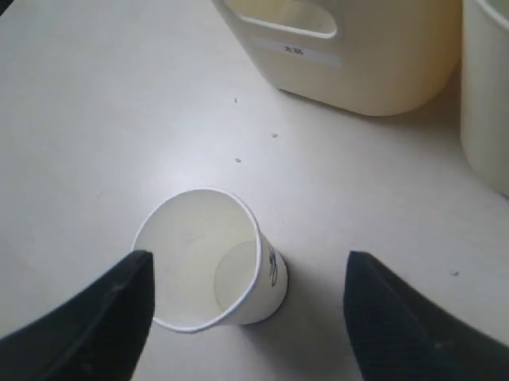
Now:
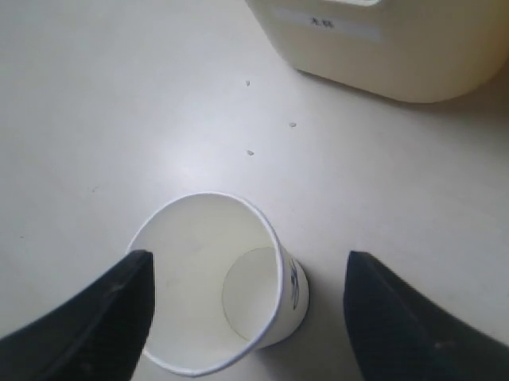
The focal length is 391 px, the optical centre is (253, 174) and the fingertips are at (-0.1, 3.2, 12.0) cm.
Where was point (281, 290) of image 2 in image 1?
[259, 265]
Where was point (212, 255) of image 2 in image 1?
[205, 247]
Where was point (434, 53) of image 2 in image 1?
[384, 75]
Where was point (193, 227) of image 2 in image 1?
[189, 221]
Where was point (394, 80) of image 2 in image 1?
[357, 97]
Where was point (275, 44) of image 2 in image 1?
[258, 67]
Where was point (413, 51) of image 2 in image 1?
[368, 74]
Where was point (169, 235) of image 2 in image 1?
[167, 228]
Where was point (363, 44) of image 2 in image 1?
[328, 68]
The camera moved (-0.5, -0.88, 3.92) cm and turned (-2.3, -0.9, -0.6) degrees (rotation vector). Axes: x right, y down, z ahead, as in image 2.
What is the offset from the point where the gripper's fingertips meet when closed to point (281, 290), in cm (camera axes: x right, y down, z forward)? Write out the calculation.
Match in image 1: (259, 265)
Lens distortion: small
Without the rotation = (259, 265) rotated by (2.3, 0.9, 0.6) degrees = (264, 249)
Disparity in y = 249 - 290 = -41 px
Pixels from centre = 249 - 174 = 75 px
Depth = (focal length × move down - pixels from centre × move ahead) / disparity = (391 × (-0.88) - 75 × 3.92) / (-41) = (-344.08 - 294) / (-41) = -638.08 / (-41) = 15.6 cm
Right of the camera = (x - centre x) × depth / focal length = (281 - 253) × 15.6 / 391 = 1.1 cm
Down from the camera = (y - centre y) × depth / focal length = (290 - 174) × 15.6 / 391 = 4.6 cm
Offset = (right, down, depth) - fingertips = (1.1, 4.6, 15.6) - (-0.1, 3.2, 12.0) = (1.2, 1.4, 3.6) cm
Would the fingertips close on that exact spot? no
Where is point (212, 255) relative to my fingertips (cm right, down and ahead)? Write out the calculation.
Match in image 1: (205, 247)
Lens distortion: small
Without the rotation = (205, 247) rotated by (2.3, 0.9, 0.6) degrees = (211, 230)
Disparity in y = 230 - 255 = -25 px
Pixels from centre = 230 - 174 = 56 px
Depth = (focal length × move down - pixels from centre × move ahead) / disparity = (391 × (-0.88) - 56 × 3.92) / (-25) = (-344.08 - 219.52) / (-25) = -563.6 / (-25) = 22.5 cm
Right of the camera = (x - centre x) × depth / focal length = (212 - 253) × 22.5 / 391 = -2.4 cm
Down from the camera = (y - centre y) × depth / focal length = (255 - 174) × 22.5 / 391 = 4.7 cm
Offset = (right, down, depth) - fingertips = (-2.4, 4.7, 22.5) - (-0.1, 3.2, 12.0) = (-2.3, 1.5, 10.5) cm
Would the fingertips close on that exact spot? no
